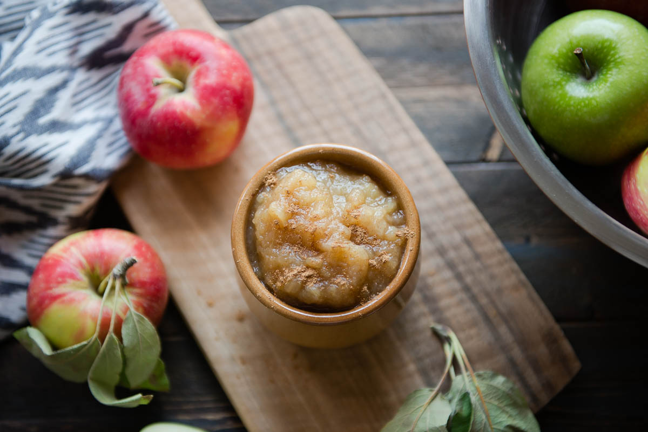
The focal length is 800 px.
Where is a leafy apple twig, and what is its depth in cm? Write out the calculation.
Location: (110, 352)
Opposite edges: (16, 338), (161, 360)
Apparent size = sqrt((161 - 16)**2 + (360 - 338)**2) = 147 px
True size ~ 8.3 cm
Depth = focal length * true size / apparent size = 800 * 8.3 / 147 = 45.2 cm
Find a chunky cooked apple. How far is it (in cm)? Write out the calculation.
Location: (325, 236)
Opposite edges: (250, 215), (400, 258)
Apparent size = sqrt((400 - 250)**2 + (258 - 215)**2) = 156 px
True size ~ 8.0 cm
Depth = focal length * true size / apparent size = 800 * 8.0 / 156 = 41.0 cm
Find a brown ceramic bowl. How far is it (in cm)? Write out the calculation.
Location: (349, 318)
Opposite edges: (319, 347), (339, 145)
Apparent size = sqrt((339 - 319)**2 + (347 - 145)**2) = 203 px
True size ~ 10.8 cm
Depth = focal length * true size / apparent size = 800 * 10.8 / 203 = 42.6 cm
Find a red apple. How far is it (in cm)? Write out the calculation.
Location: (83, 279)
Opposite edges: (27, 309), (161, 260)
Apparent size = sqrt((161 - 27)**2 + (309 - 260)**2) = 143 px
True size ~ 8.2 cm
Depth = focal length * true size / apparent size = 800 * 8.2 / 143 = 45.9 cm
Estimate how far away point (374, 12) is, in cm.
54.5
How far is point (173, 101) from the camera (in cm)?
46.6
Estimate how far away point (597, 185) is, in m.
0.465
